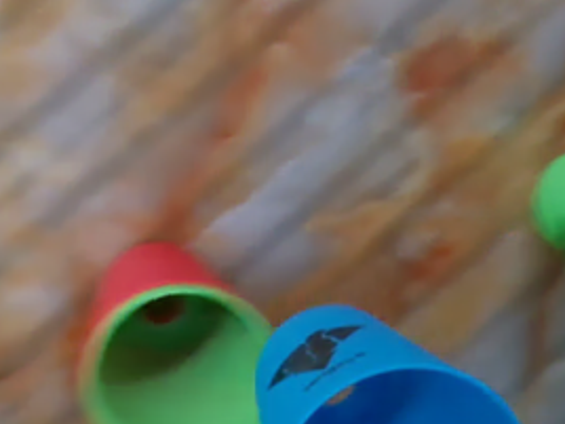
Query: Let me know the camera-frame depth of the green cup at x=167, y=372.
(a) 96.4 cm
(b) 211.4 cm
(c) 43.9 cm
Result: (c)
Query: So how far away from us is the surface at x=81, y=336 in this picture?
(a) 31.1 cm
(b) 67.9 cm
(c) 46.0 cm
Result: (c)
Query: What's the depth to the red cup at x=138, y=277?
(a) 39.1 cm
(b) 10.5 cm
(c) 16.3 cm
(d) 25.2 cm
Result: (a)
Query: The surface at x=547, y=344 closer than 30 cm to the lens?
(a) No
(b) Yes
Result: (a)
